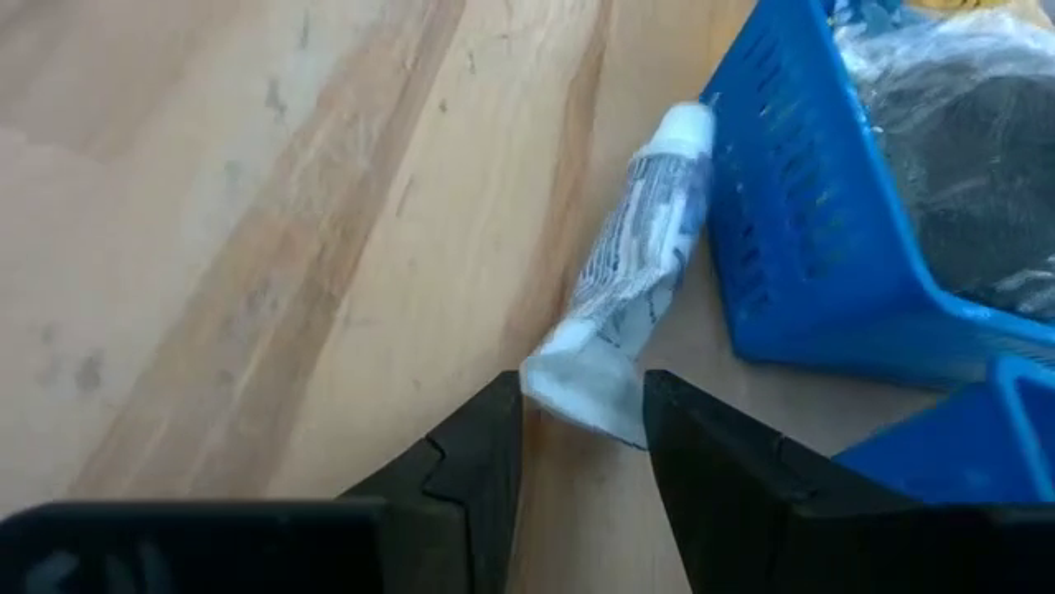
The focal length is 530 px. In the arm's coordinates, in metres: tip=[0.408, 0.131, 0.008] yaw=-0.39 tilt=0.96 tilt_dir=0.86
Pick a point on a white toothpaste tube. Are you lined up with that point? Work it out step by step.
White toothpaste tube: at (581, 377)
Spot straight below the gripper: (581, 392)
Offset right in the image ≈ -0.001 m
Offset up in the image ≈ 0.003 m
Image right, in the arm's axes = (cos(yaw), sin(yaw)) = (cos(-0.39), sin(-0.39)) = (0.925, -0.380)
Image up, in the arm's axes = (-sin(yaw), cos(yaw)) = (0.380, 0.925)
Move = offset right · image right + offset up · image up = -0.001 · (0.925, -0.380) + 0.003 · (0.380, 0.925) = (0.000, 0.003) m
New position = tip + move = (0.408, 0.131) + (0.000, 0.003) = (0.408, 0.134) m
Distance to move = √(0.000² + 0.003²) = 0.003 m
Lined up (within 0.02 m)? 0.003 < 0.02, so yes
